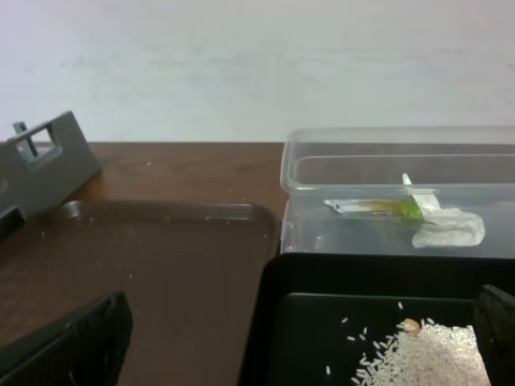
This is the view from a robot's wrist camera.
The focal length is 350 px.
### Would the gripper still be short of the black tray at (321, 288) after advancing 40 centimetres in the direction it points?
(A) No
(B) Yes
A

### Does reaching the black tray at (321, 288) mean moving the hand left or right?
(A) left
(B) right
B

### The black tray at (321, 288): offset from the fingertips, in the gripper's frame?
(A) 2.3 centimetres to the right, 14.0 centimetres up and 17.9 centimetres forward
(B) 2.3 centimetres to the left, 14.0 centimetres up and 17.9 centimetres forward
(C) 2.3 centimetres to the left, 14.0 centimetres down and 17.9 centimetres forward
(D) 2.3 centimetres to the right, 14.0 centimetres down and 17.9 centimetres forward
D

